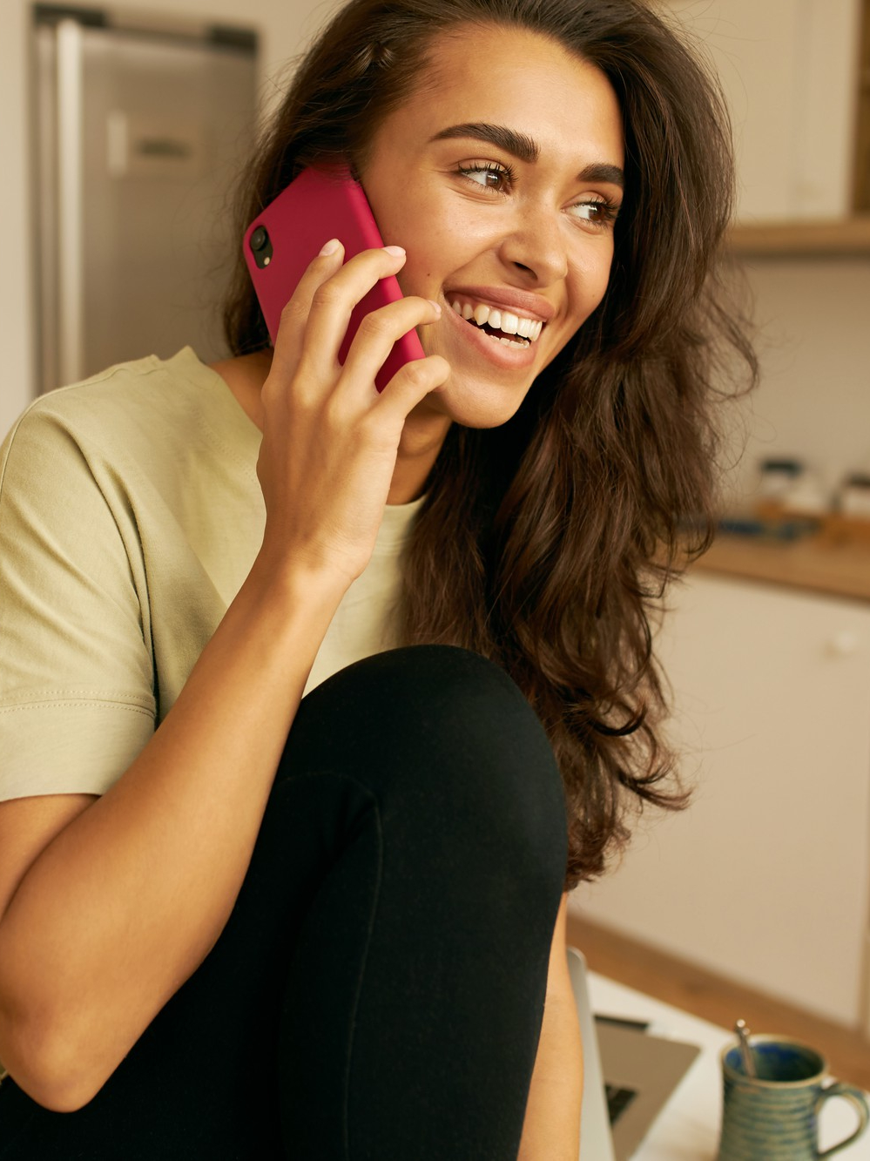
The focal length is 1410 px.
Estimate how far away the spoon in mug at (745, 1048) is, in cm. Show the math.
Edge pixels: (737, 1019), (753, 1078)
Real size ≈ 4.7 cm
Size in the image = √((753 − 737)² + (1078 − 1019)²) = 61 px
Distance = focal length × real size / size in the image = 1410 × 4.7 / 61 = 108.6 cm
